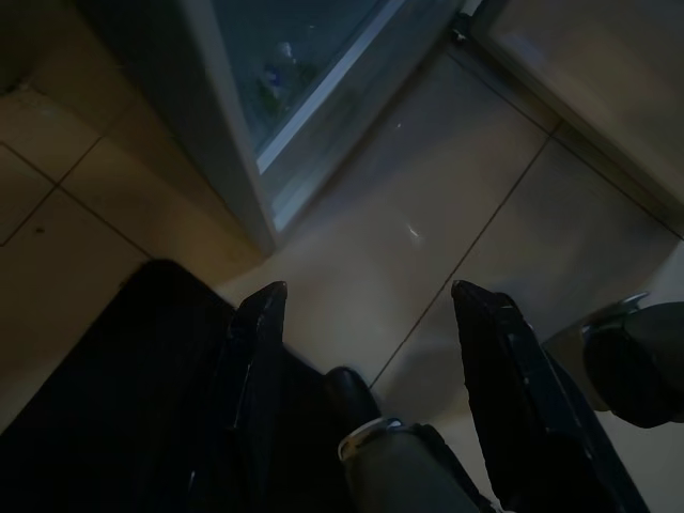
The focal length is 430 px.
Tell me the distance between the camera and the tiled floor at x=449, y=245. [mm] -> ~690 millimetres
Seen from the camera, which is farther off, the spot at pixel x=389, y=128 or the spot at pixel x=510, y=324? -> the spot at pixel x=389, y=128
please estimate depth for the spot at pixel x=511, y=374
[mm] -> ~75 millimetres
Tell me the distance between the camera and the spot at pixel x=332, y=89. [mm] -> ~343 millimetres
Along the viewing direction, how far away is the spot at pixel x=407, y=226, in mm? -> ~683 millimetres
